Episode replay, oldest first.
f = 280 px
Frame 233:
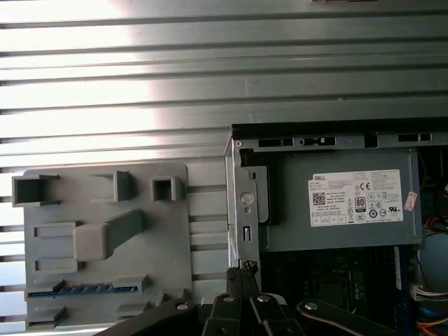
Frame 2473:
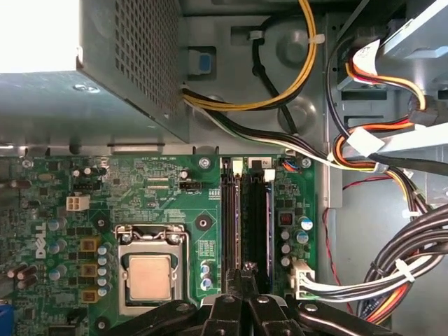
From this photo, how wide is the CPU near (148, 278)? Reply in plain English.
About 30 mm, judging by the image.
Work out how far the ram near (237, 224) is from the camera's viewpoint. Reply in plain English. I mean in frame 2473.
The camera is 182 mm from the ram near (237, 224).
